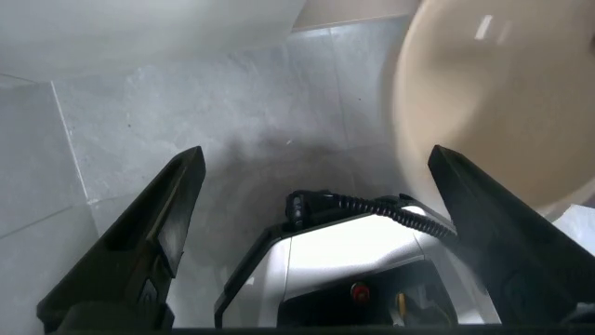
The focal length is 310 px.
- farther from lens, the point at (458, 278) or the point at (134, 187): the point at (134, 187)
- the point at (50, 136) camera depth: 56.2 cm
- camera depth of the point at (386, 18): 61.5 cm
